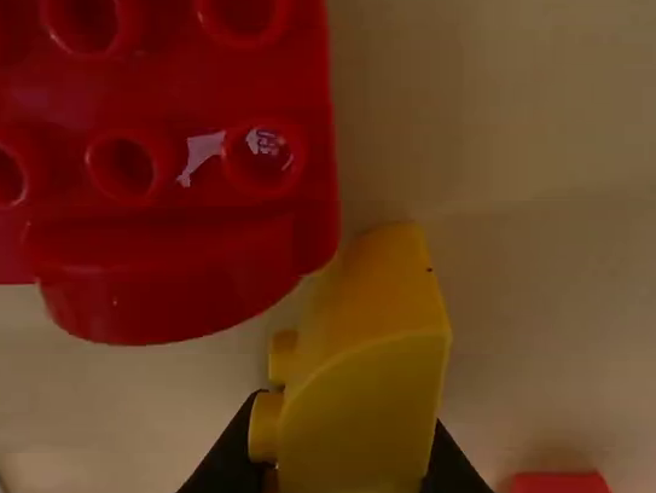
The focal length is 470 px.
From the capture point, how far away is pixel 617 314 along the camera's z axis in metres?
0.09

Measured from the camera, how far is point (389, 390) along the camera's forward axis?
5.8 centimetres

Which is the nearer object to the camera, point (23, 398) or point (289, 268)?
point (289, 268)

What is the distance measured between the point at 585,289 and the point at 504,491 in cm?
5.5

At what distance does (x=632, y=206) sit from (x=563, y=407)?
0.147ft

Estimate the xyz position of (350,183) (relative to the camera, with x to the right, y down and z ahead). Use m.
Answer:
(0.004, -0.011, 0.079)

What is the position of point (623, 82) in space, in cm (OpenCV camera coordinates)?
(4.4, -2.4, 6.9)

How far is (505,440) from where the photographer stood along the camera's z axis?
0.10 metres

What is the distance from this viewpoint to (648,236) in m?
0.08

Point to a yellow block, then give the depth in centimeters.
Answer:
(369,370), 5.7 centimeters

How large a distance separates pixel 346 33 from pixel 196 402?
0.266 feet

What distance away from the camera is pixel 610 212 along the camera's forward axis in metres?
0.08

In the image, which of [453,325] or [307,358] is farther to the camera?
[453,325]

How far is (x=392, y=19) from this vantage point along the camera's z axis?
68 millimetres

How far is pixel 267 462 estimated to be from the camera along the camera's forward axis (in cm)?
7.0

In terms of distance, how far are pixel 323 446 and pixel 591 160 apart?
6.0cm

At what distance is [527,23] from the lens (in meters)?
0.07

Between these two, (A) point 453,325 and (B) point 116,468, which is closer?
(A) point 453,325
